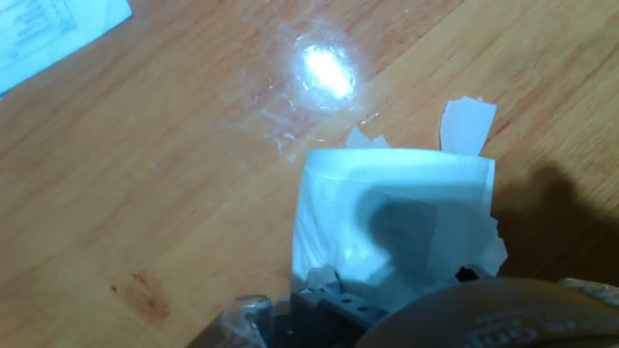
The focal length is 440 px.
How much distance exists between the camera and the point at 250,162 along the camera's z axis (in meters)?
0.317

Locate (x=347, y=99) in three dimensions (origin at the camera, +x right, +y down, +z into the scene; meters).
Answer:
(0.022, -0.055, 0.308)

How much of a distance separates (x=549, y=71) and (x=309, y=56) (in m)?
0.164

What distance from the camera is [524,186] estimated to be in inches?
12.02

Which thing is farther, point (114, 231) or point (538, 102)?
point (114, 231)

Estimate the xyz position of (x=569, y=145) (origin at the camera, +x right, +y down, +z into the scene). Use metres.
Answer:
(0.173, -0.022, 0.301)

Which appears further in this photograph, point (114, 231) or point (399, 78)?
point (114, 231)

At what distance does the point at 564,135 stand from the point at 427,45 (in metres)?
0.112

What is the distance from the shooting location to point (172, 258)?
326 millimetres

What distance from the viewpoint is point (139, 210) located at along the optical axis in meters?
0.325

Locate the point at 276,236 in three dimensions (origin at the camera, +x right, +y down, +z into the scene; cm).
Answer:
(-2.9, 4.3, 32.0)

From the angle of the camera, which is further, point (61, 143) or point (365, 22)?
point (61, 143)

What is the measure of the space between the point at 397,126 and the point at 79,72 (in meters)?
0.233

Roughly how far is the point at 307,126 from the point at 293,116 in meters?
0.012

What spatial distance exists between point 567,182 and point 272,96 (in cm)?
21.3

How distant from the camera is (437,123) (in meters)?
0.306

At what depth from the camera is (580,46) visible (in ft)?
0.969

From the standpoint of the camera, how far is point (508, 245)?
309mm

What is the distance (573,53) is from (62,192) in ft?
1.232

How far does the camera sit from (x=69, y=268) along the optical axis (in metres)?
0.332

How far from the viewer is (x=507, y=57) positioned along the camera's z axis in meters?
0.299
